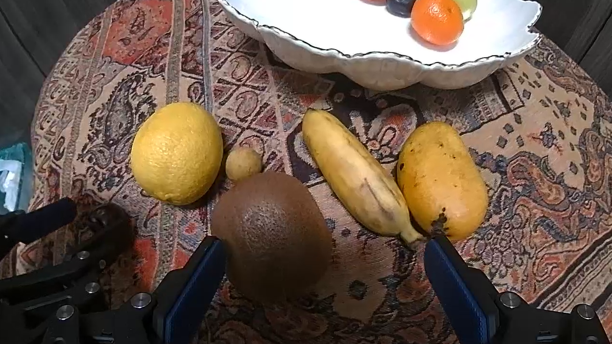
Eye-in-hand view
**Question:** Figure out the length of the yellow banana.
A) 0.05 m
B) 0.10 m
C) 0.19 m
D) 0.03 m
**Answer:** B

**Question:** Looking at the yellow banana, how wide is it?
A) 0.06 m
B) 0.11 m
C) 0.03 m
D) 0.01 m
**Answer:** C

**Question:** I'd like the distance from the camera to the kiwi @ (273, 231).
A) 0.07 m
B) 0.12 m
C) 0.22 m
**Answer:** B

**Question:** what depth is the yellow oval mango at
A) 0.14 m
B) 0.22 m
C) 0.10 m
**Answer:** A

